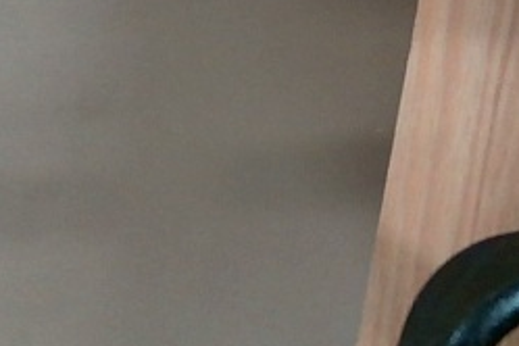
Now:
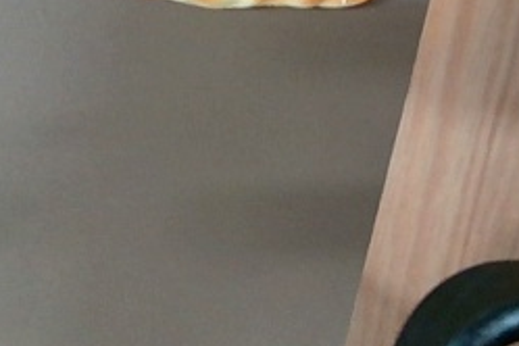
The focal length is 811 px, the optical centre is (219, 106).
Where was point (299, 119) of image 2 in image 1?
[130, 64]
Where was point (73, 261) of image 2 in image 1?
out of view
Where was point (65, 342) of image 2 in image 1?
out of view
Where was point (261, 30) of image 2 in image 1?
out of view
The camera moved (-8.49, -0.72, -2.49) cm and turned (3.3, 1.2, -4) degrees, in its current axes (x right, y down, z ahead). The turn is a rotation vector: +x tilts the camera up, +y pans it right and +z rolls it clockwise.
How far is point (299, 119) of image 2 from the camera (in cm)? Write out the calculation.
Same point in image 1: (130, 64)
Lens distortion: small
With the camera's turn undone = (130, 64) rotated by (-3.3, -1.2, 4) degrees = (114, 104)
Shift in x = 114 - 299 = -185 px
Pixels from centre = 114 - 219 = -105 px
Depth = (focal length × move right - pixels from centre × move ahead) / shift = (811 × (-8.49) - (-105) × (-2.49)) / (-185) = (-6885.39 - 261.45) / (-185) = -7146.84 / (-185) = 38.6 cm
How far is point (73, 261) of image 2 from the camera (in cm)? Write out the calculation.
Same point in image 1: out of view, so can't triangulate
Depth ≈ 38.5 cm
